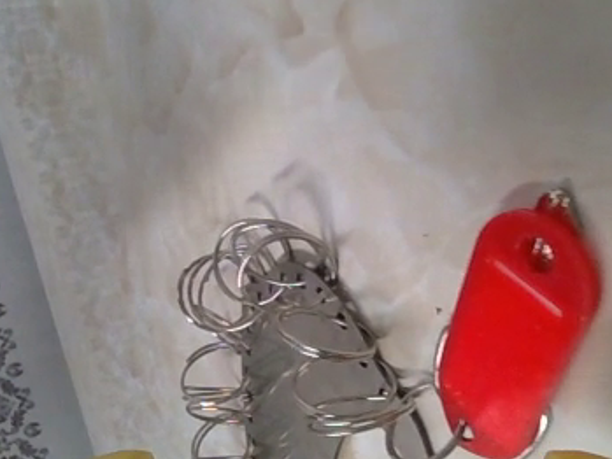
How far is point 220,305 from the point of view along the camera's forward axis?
23.4cm

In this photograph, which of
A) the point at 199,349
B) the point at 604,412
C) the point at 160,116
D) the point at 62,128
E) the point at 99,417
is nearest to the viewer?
the point at 604,412

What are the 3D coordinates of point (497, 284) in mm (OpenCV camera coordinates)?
(30, 9, 108)

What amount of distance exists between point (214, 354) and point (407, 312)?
0.428 ft

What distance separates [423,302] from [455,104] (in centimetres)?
4.1

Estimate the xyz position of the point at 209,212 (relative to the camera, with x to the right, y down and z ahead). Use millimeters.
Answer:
(-31, -5, 227)

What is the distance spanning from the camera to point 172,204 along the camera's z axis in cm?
25.7

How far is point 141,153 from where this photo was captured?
27.7cm

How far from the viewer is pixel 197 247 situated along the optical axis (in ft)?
0.806

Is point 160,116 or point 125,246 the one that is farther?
point 125,246

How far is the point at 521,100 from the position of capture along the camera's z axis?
100mm

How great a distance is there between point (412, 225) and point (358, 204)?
18 millimetres

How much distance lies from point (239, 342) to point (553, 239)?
0.408 ft

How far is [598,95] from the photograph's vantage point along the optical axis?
3.49 inches

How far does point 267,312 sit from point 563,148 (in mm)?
107

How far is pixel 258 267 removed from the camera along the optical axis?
0.185 meters

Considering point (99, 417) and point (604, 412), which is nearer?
point (604, 412)

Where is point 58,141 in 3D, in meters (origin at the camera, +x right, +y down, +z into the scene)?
(-0.147, -0.053, 0.420)

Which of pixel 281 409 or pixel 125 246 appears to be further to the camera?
pixel 125 246

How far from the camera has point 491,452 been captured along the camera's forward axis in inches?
4.81

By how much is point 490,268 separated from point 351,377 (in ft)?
0.202

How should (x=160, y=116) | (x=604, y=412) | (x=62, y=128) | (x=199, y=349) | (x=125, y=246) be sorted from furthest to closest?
(x=62, y=128)
(x=125, y=246)
(x=199, y=349)
(x=160, y=116)
(x=604, y=412)

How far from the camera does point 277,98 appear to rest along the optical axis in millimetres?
166
